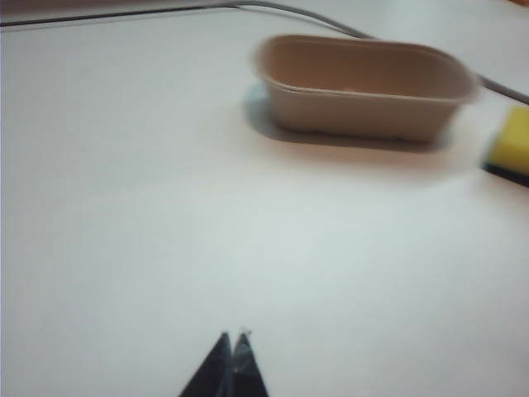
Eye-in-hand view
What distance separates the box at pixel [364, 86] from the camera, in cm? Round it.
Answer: 37 centimeters
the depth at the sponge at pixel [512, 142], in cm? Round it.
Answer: 29 centimeters
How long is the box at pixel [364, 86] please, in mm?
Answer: 164 millimeters
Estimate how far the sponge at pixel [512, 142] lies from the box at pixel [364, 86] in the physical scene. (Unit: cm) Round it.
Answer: 14 centimeters
